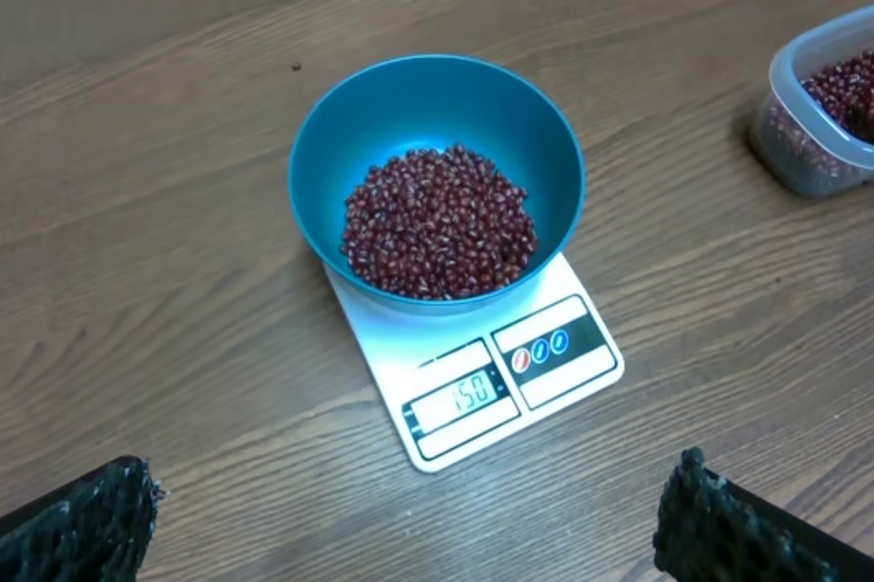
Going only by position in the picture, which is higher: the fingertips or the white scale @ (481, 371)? the white scale @ (481, 371)
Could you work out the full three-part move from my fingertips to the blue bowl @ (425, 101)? right by 6 mm; up by 33 mm; forward by 308 mm
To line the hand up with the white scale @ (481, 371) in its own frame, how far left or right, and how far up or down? right by 42 mm; down by 120 mm
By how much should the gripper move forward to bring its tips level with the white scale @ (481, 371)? 218 mm
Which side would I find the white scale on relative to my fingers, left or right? right
